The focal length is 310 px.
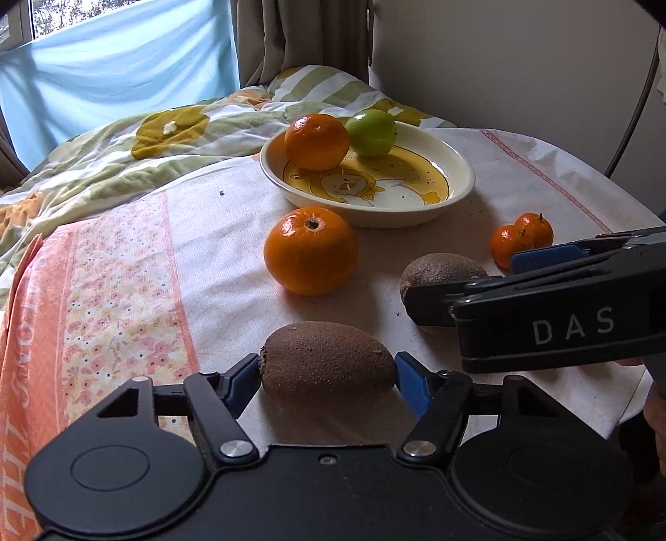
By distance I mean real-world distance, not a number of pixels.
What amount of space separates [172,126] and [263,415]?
3.020 feet

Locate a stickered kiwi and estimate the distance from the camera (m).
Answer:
(441, 270), 0.165 m

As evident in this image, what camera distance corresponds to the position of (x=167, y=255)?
22.7 centimetres

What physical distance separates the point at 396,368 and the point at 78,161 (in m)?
1.18

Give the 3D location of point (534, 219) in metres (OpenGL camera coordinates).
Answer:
(0.179, 0.061, -0.221)

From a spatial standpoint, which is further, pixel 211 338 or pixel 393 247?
pixel 393 247

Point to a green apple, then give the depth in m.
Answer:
(370, 133), 0.282 m

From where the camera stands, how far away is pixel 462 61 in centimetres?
80.3

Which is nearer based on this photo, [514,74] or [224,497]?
[224,497]

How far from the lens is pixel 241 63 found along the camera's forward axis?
1.03 metres

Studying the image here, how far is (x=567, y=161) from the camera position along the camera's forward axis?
1.048ft

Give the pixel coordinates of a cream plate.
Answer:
(457, 187)

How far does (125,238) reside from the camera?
24.2 centimetres

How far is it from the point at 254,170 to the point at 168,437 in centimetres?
30.0

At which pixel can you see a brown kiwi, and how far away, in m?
[327,361], 0.127 m

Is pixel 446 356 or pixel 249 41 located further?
pixel 249 41

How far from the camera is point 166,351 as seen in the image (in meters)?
0.17

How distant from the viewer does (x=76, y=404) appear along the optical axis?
5.59 inches

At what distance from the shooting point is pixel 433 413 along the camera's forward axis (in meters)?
0.08

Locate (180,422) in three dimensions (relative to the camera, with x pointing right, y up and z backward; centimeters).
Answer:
(-8.0, -7.2, -14.3)

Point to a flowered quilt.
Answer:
[125, 158]
